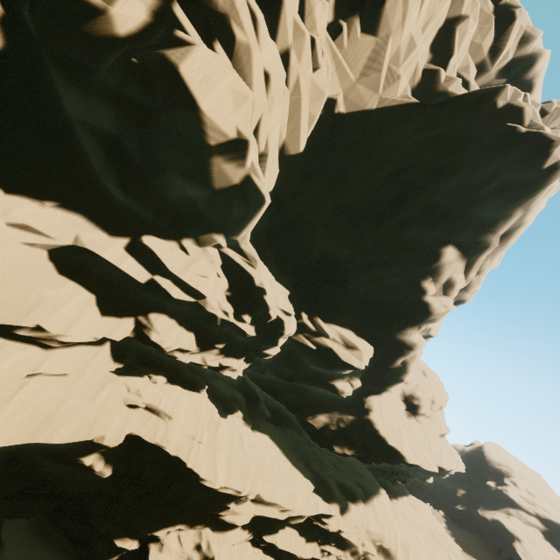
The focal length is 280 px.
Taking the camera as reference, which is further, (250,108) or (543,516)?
(543,516)

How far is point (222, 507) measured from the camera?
1503cm

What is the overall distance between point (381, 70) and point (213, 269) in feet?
46.3

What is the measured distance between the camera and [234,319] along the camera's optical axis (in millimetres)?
14531

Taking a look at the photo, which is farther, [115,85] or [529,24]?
[529,24]

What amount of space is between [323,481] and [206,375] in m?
12.8

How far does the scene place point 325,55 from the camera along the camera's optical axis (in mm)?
12133

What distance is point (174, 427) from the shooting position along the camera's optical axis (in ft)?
42.5

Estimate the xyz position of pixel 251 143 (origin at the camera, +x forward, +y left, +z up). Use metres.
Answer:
(8.13, 0.83, 3.98)

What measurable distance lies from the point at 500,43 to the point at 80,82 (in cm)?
2661

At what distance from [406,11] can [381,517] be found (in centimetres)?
3460

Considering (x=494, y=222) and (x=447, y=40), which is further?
(x=494, y=222)

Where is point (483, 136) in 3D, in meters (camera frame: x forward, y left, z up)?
(17.77, -12.91, 9.08)

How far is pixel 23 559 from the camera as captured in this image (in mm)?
13484

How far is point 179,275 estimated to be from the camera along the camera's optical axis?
36.5 ft

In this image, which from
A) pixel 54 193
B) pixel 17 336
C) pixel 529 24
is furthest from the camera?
pixel 529 24

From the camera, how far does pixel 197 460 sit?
43.2 feet

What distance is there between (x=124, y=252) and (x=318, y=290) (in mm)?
14499

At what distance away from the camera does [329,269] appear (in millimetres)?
21938

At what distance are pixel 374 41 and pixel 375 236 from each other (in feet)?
37.1

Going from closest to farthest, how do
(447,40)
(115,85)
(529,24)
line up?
(115,85) → (447,40) → (529,24)

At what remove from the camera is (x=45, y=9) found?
600 cm

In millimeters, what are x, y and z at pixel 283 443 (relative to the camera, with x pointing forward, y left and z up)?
(24641, -270, -14361)
